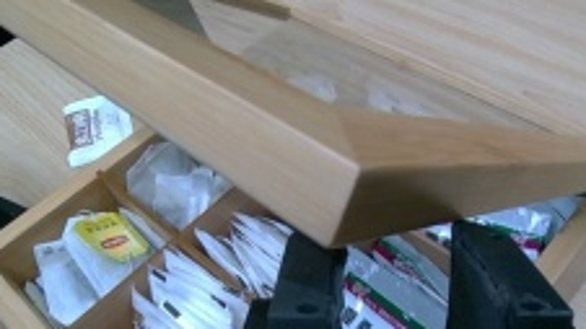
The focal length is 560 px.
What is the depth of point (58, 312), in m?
0.27
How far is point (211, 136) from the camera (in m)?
0.09
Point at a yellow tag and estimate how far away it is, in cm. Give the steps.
Pixel: (107, 231)
Edge pixels: (98, 250), (127, 220)
Apparent span = √((127 − 98)² + (250 − 220)²) = 42 px
True span ≈ 2.2 cm
Depth = focal length × true span / apparent span = 560 × 2.2 / 42 = 29.3 cm
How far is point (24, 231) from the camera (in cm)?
27.8
